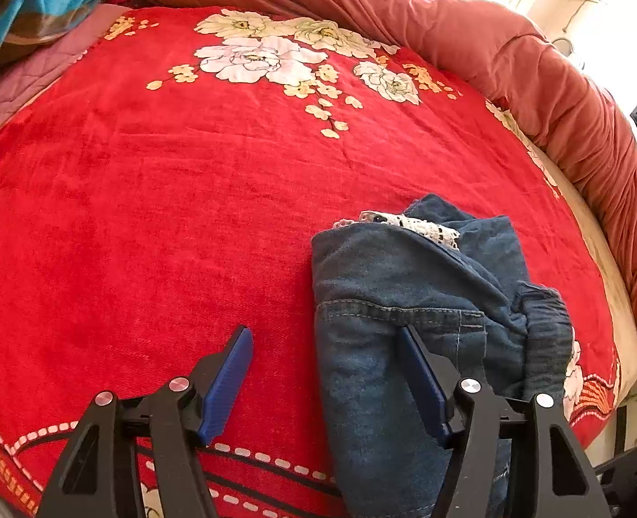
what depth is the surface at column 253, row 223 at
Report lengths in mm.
152 millimeters.

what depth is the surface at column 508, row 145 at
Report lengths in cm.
36.1 centimeters.

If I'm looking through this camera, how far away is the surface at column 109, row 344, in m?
0.098 meters.

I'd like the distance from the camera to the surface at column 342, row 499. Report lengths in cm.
9.1 centimeters.

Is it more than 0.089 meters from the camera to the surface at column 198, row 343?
Yes.

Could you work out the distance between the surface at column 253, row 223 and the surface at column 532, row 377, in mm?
176 millimeters.

